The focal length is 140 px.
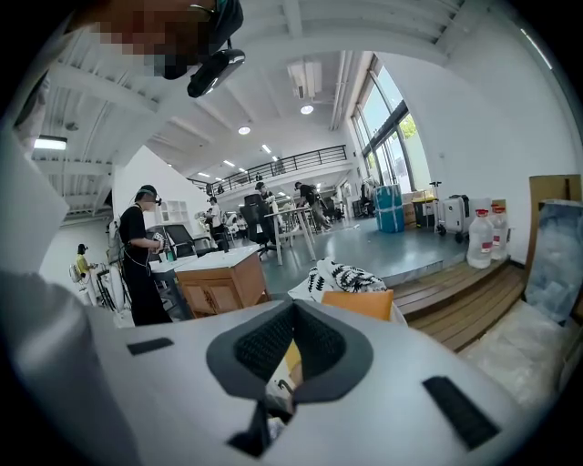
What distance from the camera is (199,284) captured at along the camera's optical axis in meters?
0.857

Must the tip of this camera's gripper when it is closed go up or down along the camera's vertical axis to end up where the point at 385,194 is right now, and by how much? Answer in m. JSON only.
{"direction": "up", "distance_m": 0.793}

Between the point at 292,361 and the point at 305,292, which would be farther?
the point at 305,292

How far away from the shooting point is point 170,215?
3.144 metres

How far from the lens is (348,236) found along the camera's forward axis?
9.679 feet

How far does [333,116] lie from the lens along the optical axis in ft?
16.522

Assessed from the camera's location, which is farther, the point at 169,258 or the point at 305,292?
the point at 169,258

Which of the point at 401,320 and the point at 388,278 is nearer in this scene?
the point at 401,320

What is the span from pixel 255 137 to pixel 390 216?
685.9 centimetres

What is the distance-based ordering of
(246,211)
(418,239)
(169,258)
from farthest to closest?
(246,211), (418,239), (169,258)

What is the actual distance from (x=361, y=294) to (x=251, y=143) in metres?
7.692

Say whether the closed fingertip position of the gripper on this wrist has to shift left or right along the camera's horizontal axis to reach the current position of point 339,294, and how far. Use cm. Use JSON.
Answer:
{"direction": "right", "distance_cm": 25.9}

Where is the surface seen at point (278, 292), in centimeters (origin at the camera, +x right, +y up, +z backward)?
(-14.5, -54.7, -121.6)

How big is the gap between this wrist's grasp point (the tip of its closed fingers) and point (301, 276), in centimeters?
143.8

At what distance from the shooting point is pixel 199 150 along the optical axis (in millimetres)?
6041

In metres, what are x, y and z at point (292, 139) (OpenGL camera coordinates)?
(-0.055, 4.613, -5.998)

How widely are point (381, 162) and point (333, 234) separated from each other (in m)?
3.257

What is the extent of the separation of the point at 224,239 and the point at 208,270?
1.299ft

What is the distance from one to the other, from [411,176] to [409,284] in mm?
3191

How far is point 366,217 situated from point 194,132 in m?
8.816

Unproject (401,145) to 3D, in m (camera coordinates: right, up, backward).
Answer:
(2.751, 2.275, -2.641)

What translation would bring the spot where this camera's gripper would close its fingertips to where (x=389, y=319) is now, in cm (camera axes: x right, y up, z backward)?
(42.9, -32.5, -37.4)

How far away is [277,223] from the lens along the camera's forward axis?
1945 mm

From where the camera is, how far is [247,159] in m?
6.421

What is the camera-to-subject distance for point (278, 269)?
1.795m

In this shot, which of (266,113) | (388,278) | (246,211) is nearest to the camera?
(388,278)

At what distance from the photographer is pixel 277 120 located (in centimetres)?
561.1
